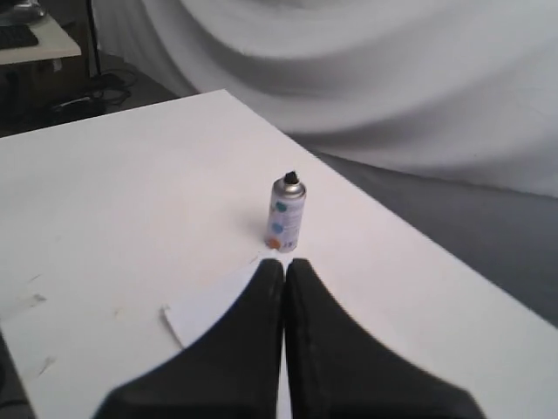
Can the hand, opened 0.9 in, get around the can? True or false?
=> False.
How far off is the can from whoever took this picture in inches?
=> Approx. 27.5 in.
